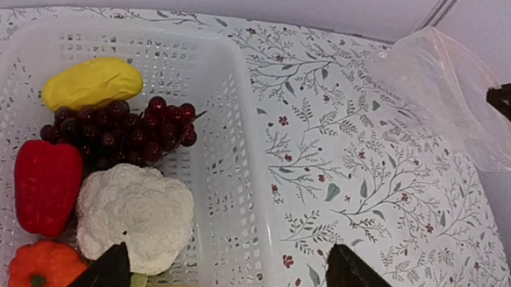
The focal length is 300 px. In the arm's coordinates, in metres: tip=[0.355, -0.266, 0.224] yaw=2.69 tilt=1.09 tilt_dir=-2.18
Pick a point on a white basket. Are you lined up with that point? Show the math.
White basket: at (229, 259)
Going straight down, the gripper lands at: (166, 281)
Offset right in the image ~ 0.054 m
Offset up in the image ~ 0.024 m
Image right, in the arm's axes = (cos(yaw), sin(yaw)) = (cos(2.69), sin(2.69)) = (-0.900, 0.436)
Image up, in the arm's axes = (-sin(yaw), cos(yaw)) = (-0.436, -0.900)
Move = offset right * image right + offset up * image up = 0.054 * (-0.900, 0.436) + 0.024 * (-0.436, -0.900) = (-0.059, 0.002) m
Goal = tip + move = (0.355, -0.266) + (-0.059, 0.002) = (0.296, -0.264) m
Length of the move = sqrt((-0.059)**2 + 0.002**2) = 0.059 m
Lined up (within 0.02 m)? 0.059 >= 0.02, so no
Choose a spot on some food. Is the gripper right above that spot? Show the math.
Food: at (128, 204)
Going straight down, the gripper lands at: (166, 281)
Offset right in the image ~ -0.043 m
Offset up in the image ~ 0.058 m
Image right, in the arm's axes = (cos(yaw), sin(yaw)) = (cos(2.69), sin(2.69)) = (-0.900, 0.436)
Image up, in the arm's axes = (-sin(yaw), cos(yaw)) = (-0.436, -0.900)
Move = offset right * image right + offset up * image up = -0.043 * (-0.900, 0.436) + 0.058 * (-0.436, -0.900) = (0.013, -0.071) m
Goal = tip + move = (0.355, -0.266) + (0.013, -0.071) = (0.368, -0.337) m
Length of the move = sqrt(0.013**2 + (-0.071)**2) = 0.072 m
Lined up (within 0.02 m)? 0.072 >= 0.02, so no
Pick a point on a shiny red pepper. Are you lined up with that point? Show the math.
Shiny red pepper: at (48, 171)
Going straight down, the gripper lands at: (166, 281)
Offset right in the image ~ -0.122 m
Offset up in the image ~ 0.079 m
Image right, in the arm's axes = (cos(yaw), sin(yaw)) = (cos(2.69), sin(2.69)) = (-0.900, 0.436)
Image up, in the arm's axes = (-sin(yaw), cos(yaw)) = (-0.436, -0.900)
Move = offset right * image right + offset up * image up = -0.122 * (-0.900, 0.436) + 0.079 * (-0.436, -0.900) = (0.075, -0.124) m
Goal = tip + move = (0.355, -0.266) + (0.075, -0.124) = (0.430, -0.390) m
Length of the move = sqrt(0.075**2 + (-0.124)**2) = 0.145 m
Lined up (within 0.02 m)? 0.145 >= 0.02, so no
